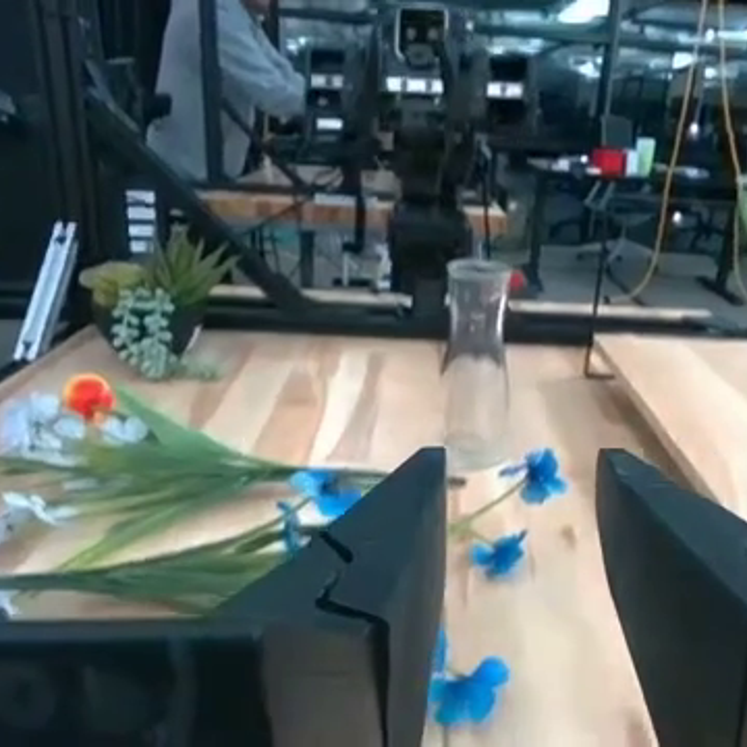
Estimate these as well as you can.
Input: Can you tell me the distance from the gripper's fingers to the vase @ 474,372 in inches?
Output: The distance from the fingertips to the vase @ 474,372 is 14.8 in.
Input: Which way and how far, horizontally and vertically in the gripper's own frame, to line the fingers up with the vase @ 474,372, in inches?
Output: In gripper coordinates, pointing the fingers straight at the vase @ 474,372 calls for a shift of 0.4 in left and 4.7 in down.
